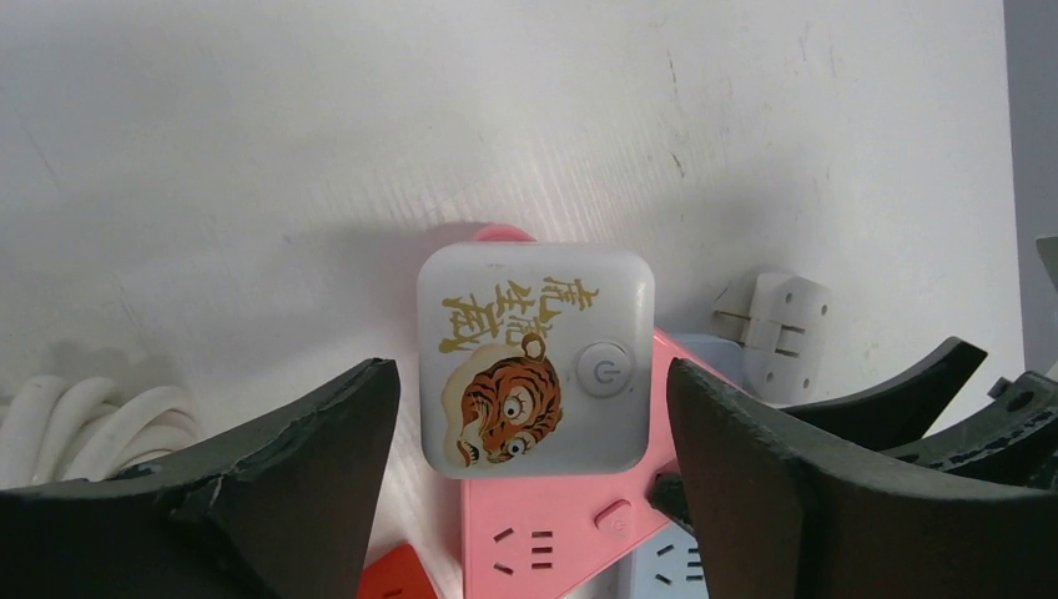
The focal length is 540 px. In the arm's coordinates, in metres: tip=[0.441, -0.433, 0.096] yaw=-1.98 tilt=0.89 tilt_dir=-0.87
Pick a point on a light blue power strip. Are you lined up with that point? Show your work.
Light blue power strip: at (659, 570)
Where the gripper would land, going straight down: (531, 371)
Error right in the image ≈ 0.086 m
Error up in the image ≈ -0.108 m
Image right, in the arm's axes = (cos(yaw), sin(yaw)) = (cos(-1.98), sin(-1.98)) = (-0.398, -0.917)
Image up, in the arm's axes = (-sin(yaw), cos(yaw)) = (0.917, -0.398)
Move = error right × image right + error up × image up = 0.086 × (-0.398, -0.917) + (-0.108) × (0.917, -0.398) = (-0.133, -0.036) m
Target = tip + move = (0.441, -0.433) + (-0.133, -0.036) = (0.308, -0.469) m
Length of the move = √((-0.133)² + (-0.036)²) = 0.138 m
Lined up (within 0.02 m)? 0.138 ≥ 0.02, so no
